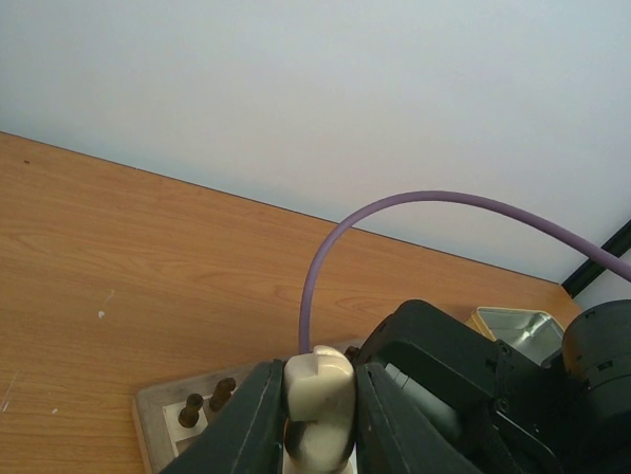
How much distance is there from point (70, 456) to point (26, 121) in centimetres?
49.5

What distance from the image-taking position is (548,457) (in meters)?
0.17

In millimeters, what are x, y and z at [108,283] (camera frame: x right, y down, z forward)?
(-233, 52, 461)

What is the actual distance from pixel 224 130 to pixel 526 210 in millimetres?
592

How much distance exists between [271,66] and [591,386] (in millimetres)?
547

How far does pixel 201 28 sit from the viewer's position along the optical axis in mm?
545

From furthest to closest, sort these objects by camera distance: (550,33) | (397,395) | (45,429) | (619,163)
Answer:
(619,163)
(550,33)
(45,429)
(397,395)

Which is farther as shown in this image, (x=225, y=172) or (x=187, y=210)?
(x=225, y=172)

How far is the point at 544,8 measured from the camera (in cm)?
57.4

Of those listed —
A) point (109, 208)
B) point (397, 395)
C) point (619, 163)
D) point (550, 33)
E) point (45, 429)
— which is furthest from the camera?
point (619, 163)

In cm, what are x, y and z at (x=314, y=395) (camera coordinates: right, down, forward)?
(0.0, 3.2, 8.3)

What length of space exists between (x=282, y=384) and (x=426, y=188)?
70.3 centimetres

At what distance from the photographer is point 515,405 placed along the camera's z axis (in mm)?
178

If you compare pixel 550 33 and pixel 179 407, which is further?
pixel 550 33

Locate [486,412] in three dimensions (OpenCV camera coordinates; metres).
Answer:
(0.073, 0.074, 0.174)

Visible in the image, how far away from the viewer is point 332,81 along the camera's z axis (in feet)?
2.00

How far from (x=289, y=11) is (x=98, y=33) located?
251mm

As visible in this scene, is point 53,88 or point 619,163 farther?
point 619,163

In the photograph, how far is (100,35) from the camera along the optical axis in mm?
538

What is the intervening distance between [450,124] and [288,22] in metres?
0.30

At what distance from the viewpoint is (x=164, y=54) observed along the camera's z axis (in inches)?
22.06

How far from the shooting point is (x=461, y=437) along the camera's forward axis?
7.31 inches

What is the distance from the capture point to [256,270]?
1.881 feet
